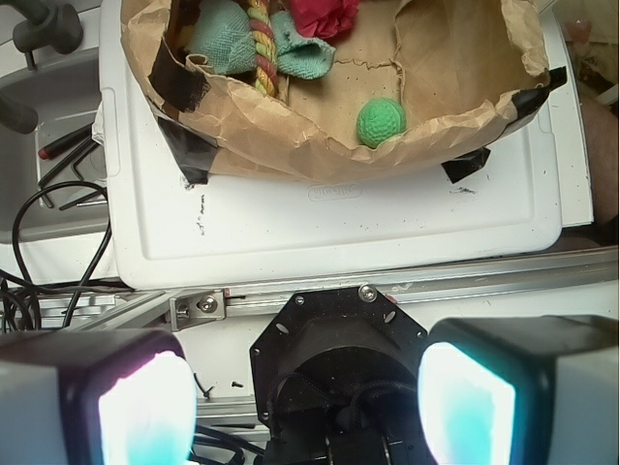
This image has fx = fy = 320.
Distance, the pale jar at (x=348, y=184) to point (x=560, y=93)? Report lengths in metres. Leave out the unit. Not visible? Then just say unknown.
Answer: unknown
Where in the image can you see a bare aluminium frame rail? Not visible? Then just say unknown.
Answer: (x=407, y=292)
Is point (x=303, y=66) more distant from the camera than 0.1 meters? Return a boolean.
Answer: true
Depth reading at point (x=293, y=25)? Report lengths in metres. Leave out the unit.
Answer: 0.262
